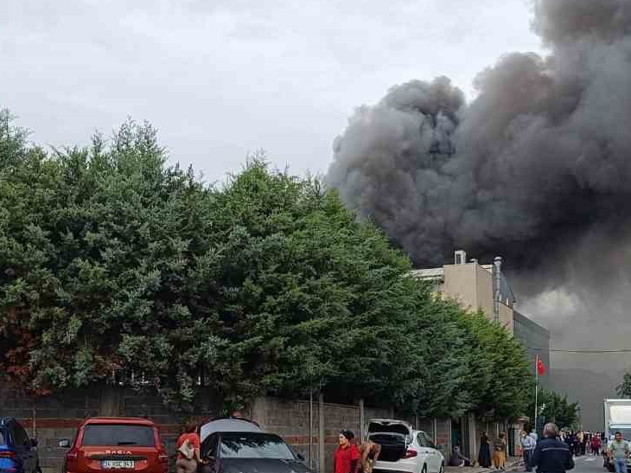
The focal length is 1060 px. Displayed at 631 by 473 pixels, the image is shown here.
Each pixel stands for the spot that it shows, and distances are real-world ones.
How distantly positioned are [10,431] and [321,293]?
906 cm

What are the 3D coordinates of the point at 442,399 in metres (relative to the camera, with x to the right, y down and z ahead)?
(5.11, 6.58, 42.61)

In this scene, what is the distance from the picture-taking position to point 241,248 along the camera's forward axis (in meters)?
23.1

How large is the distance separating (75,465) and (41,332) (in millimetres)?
5820

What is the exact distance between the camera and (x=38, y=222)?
73.0 ft

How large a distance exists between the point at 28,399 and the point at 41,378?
1.45m

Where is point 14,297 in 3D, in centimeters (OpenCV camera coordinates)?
(-617, 125, 2148)

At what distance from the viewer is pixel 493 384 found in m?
61.5

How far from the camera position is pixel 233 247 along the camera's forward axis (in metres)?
22.9

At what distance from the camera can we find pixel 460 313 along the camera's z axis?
5556 centimetres

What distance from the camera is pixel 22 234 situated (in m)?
22.3

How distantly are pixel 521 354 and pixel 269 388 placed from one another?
49.2m

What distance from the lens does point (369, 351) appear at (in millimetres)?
29191

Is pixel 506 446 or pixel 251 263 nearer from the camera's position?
pixel 251 263

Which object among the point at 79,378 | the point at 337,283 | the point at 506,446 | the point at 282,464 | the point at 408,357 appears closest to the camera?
the point at 282,464

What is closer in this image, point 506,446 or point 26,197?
point 26,197

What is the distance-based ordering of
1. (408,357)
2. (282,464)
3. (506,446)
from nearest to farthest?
(282,464) → (408,357) → (506,446)

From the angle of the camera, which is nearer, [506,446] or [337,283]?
[337,283]

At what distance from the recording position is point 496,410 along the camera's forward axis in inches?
2574

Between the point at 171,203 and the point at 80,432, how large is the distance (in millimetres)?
6603

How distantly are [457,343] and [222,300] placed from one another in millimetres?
24407

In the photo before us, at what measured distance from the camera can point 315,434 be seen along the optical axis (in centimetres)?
2959

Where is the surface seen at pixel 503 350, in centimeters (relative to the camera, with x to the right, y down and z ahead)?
(1138, 696, 6476)
